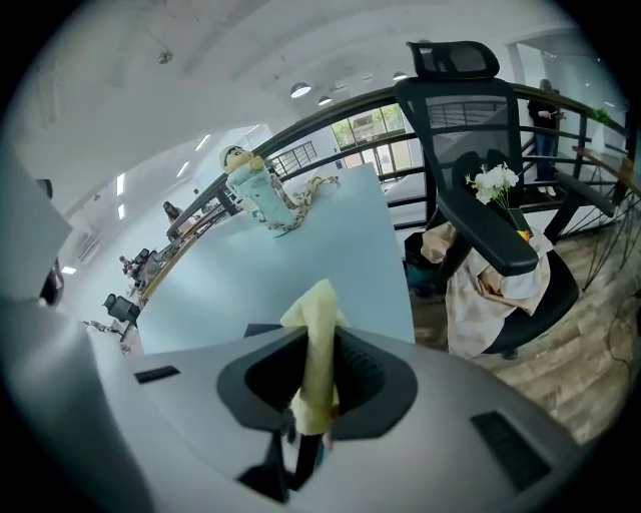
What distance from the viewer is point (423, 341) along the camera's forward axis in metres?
0.609

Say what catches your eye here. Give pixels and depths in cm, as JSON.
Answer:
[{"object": "cloth", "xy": [317, 346], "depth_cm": 8.7}]

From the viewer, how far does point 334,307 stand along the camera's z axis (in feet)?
0.328

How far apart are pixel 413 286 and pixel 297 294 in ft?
2.738

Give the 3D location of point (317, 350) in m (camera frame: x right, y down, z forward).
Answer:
(-0.001, 0.064, 0.086)

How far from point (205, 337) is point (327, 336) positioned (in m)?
0.246

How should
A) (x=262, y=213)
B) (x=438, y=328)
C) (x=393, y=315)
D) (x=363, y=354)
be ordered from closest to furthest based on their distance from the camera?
(x=363, y=354) → (x=393, y=315) → (x=262, y=213) → (x=438, y=328)

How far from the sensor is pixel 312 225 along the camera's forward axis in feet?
1.050

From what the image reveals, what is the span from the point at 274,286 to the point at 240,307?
2.77 inches

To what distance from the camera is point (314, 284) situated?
0.649 feet

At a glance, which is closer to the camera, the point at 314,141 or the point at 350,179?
the point at 350,179

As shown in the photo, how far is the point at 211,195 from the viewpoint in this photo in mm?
1059

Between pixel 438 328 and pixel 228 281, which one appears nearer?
pixel 228 281

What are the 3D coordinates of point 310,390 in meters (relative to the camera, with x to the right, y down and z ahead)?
(-0.005, 0.090, 0.076)

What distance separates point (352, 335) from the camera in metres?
0.083

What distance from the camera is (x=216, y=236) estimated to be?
2.174ft

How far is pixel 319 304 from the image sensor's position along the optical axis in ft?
0.324

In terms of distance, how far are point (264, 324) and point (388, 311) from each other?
14.1 cm
